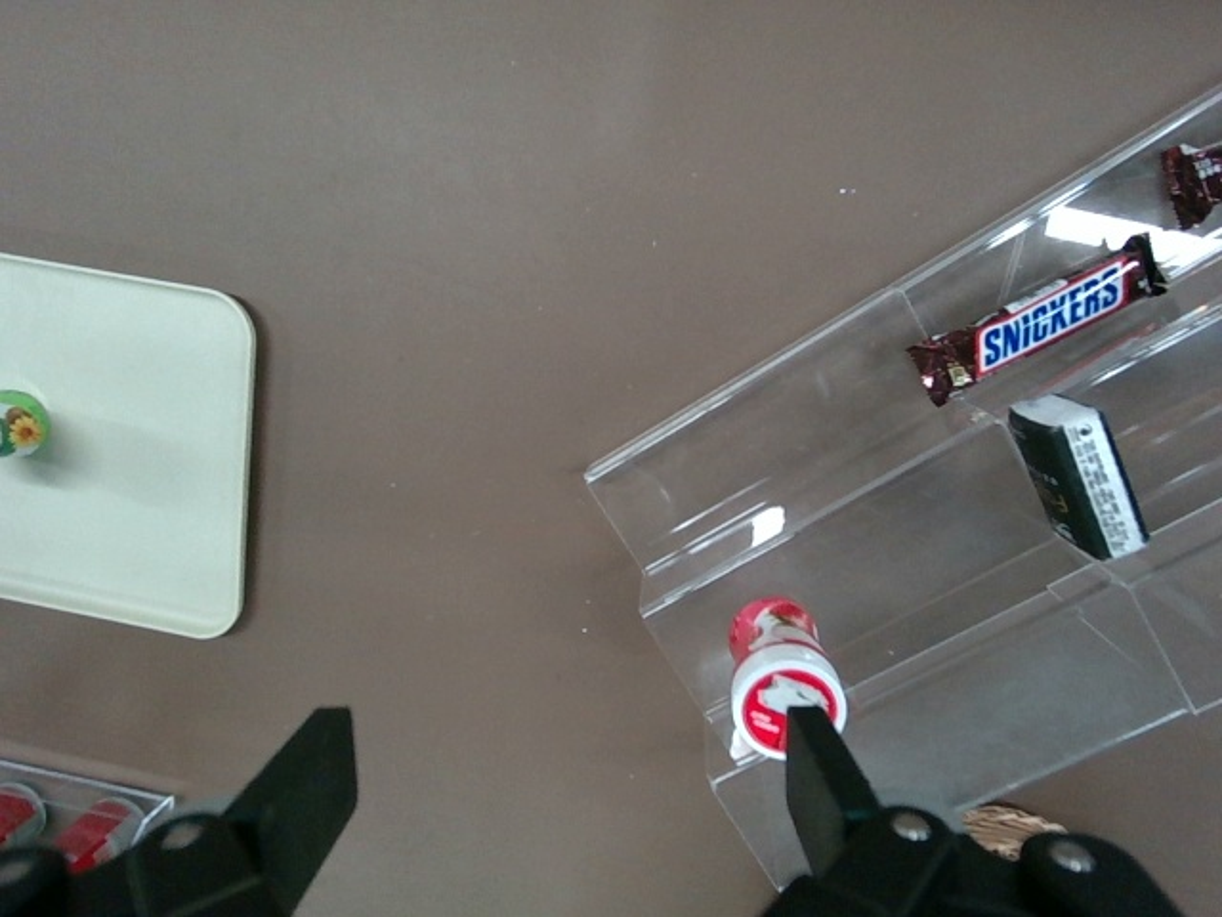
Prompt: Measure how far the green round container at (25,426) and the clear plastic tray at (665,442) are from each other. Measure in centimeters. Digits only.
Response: 47

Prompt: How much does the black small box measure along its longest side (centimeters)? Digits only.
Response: 8

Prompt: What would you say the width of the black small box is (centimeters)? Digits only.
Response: 4

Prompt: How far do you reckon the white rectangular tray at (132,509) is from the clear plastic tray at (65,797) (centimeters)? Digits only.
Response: 27

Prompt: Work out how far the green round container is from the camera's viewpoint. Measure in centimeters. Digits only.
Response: 53

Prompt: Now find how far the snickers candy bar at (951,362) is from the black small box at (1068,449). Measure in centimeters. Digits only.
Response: 11

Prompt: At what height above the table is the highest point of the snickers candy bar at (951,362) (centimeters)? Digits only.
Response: 5

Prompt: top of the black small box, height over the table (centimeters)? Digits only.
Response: 15

